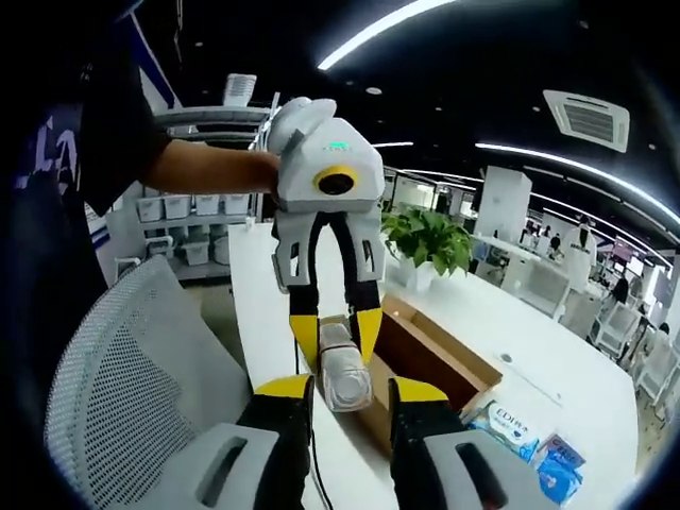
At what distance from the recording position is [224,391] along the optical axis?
262 millimetres

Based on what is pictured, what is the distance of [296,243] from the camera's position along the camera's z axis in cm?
16.8

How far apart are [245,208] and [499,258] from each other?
171.08 inches

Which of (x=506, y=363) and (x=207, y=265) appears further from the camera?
(x=207, y=265)

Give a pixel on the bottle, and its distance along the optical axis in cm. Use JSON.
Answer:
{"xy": [342, 367], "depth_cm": 12.2}

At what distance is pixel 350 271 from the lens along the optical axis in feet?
0.598

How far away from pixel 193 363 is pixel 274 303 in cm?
39.0

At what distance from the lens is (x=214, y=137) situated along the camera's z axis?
8.157ft

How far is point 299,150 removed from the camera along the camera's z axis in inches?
4.70

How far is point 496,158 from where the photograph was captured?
394.3cm

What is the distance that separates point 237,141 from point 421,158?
14.905 feet

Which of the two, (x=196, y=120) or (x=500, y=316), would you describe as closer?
(x=500, y=316)

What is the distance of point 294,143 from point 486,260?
461.6 cm

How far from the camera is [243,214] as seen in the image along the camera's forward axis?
2.075m

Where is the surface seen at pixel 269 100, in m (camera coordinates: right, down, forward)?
(-1.407, -2.996, 2.831)

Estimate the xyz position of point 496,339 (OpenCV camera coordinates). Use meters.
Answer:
(0.455, 0.205, 0.574)

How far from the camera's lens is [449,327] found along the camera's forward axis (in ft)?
2.032

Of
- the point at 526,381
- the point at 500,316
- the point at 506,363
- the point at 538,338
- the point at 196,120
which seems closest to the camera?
the point at 526,381
